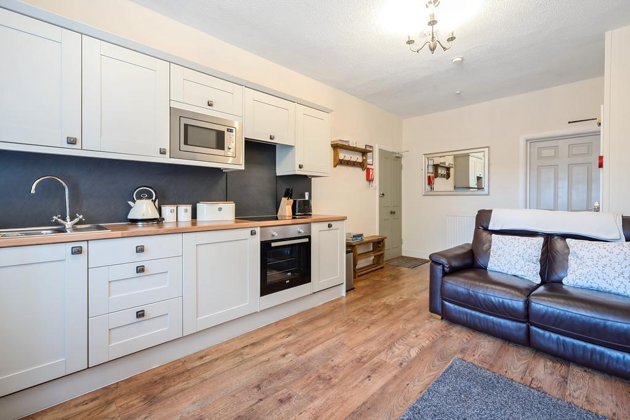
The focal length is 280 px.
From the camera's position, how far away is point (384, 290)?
348 centimetres

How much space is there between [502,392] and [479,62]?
3.32 m

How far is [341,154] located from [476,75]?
1.97 m

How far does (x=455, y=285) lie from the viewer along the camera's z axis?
244 centimetres

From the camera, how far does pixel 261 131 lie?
107 inches

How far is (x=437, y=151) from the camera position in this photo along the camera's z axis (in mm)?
5098

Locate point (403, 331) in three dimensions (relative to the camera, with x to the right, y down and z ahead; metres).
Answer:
(0.75, 1.04, 2.42)

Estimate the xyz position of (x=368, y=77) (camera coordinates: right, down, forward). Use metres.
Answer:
(0.69, -1.73, 3.70)

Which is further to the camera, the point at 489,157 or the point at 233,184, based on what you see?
the point at 489,157

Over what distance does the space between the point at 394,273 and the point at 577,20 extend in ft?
11.0

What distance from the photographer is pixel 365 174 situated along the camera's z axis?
4.64 metres

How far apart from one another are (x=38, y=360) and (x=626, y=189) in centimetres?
457

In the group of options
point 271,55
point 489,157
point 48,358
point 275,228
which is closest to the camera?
point 48,358

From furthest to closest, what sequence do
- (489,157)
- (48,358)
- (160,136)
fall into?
(489,157) > (160,136) > (48,358)

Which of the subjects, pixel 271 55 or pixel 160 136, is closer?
pixel 160 136

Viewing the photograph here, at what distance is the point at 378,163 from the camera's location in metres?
4.86

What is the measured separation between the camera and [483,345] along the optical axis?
2191mm

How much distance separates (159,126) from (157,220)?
0.73 m

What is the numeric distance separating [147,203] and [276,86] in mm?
2014

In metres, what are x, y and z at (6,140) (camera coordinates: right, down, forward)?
(-1.71, -0.38, 1.57)

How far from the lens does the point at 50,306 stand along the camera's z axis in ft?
5.00

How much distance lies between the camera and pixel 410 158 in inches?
215

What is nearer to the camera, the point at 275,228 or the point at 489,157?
the point at 275,228
